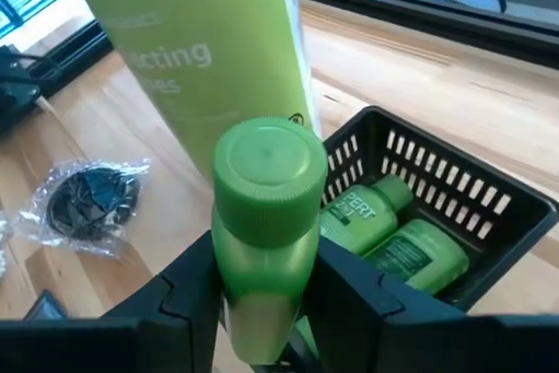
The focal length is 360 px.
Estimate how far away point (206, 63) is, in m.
0.17
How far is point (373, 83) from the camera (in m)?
0.31
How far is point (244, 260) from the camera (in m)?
0.07
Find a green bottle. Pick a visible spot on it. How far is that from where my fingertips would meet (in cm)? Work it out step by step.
Where the fingertips would meet: pixel (264, 241), depth ≈ 10.9 cm
Green bottle: pixel (258, 246), depth ≈ 7.1 cm
Ahead = object depth - fingertip depth = 7.1 - 10.9 = -3.8 cm
Right of the fingertips ≈ -0.5 cm
Down from the fingertips ≈ -0.5 cm
Straight-line distance = √(ahead² + right² + down²) = √((-3.8)² + (-0.5)² + (-0.5)²) = 3.9 cm
